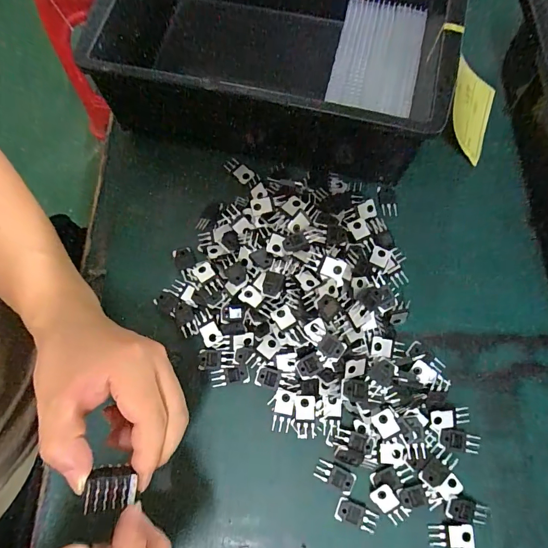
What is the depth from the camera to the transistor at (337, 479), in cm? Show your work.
Opposite edges: (315, 465), (353, 487)
True size across the line of sight ≈ 3.3 cm
Size in pixels = √((353 − 315)² + (487 − 465)²) = 44 px
Focal length ≈ 370 px
Depth = focal length × true size ÷ size in pixels = 370 × 3.3 ÷ 44 = 27.8 cm
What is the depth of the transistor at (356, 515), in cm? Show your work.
Opposite edges: (336, 506), (377, 522)
True size across the line of sight ≈ 3.2 cm
Size in pixels = √((377 − 336)² + (522 − 506)²) = 44 px
Depth = focal length × true size ÷ size in pixels = 370 × 3.2 ÷ 44 = 26.9 cm
